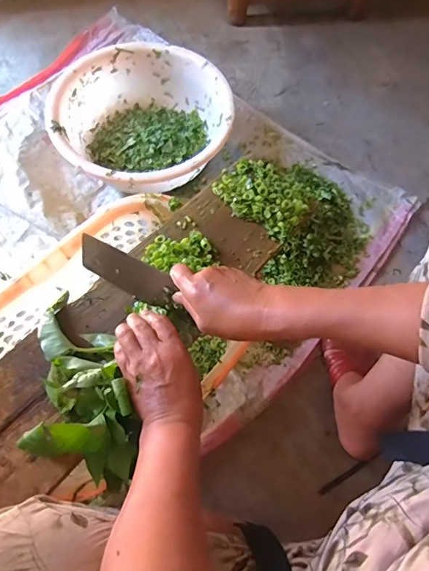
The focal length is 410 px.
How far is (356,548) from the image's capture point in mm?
313

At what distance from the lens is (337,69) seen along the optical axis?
1067 mm

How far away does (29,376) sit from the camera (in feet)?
1.544

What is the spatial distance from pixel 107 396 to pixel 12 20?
112.2cm

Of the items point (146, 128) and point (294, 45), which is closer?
point (146, 128)

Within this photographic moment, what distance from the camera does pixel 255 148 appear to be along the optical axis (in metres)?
0.959

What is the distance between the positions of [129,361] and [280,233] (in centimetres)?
26.9

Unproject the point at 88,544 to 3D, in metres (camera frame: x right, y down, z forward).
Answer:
(-0.095, 0.194, 0.303)

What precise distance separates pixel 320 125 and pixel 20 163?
0.664 metres

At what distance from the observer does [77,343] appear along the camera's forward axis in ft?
1.601

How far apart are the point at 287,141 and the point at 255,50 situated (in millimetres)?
312

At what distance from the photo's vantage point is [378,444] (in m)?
0.604

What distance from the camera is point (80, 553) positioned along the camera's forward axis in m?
0.295

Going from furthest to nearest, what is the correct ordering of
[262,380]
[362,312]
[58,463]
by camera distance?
[262,380]
[58,463]
[362,312]

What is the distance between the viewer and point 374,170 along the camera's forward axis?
930 millimetres

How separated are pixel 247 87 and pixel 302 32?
0.247 meters

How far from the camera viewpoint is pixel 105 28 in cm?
104.9

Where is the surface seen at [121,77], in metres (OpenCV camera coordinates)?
(-0.209, -0.468, 0.930)

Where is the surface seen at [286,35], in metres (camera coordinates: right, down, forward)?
(0.193, -0.667, 1.101)

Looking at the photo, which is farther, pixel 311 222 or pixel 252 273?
pixel 311 222

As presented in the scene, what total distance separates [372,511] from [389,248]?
625 mm

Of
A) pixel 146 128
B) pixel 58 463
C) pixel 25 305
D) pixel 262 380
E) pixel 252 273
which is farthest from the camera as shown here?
pixel 146 128

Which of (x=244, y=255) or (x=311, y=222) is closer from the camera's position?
(x=244, y=255)
